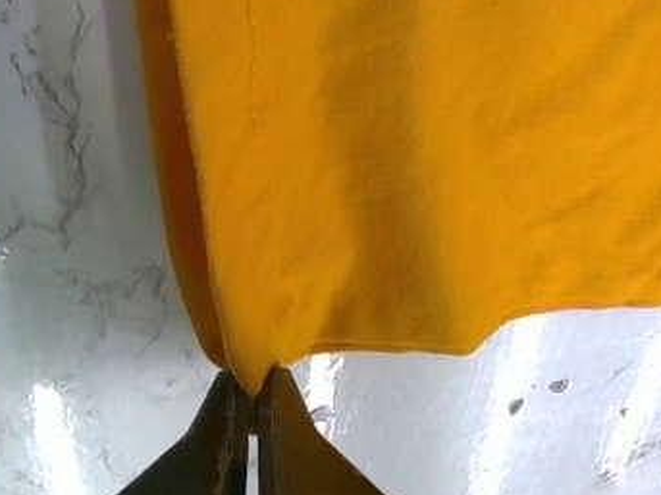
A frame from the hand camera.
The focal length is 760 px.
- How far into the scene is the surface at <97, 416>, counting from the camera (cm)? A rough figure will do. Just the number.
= 16
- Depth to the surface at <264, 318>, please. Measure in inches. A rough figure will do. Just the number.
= 6
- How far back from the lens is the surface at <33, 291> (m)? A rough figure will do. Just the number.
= 0.14
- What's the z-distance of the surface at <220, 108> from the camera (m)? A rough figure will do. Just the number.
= 0.13
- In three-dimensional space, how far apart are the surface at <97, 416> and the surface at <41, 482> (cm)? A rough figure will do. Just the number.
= 2
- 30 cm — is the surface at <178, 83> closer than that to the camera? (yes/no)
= Yes.
